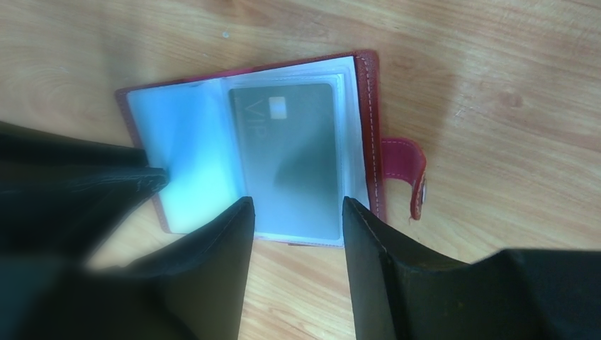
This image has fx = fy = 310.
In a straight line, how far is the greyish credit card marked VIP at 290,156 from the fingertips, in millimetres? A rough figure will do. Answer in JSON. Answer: {"value_mm": 26}
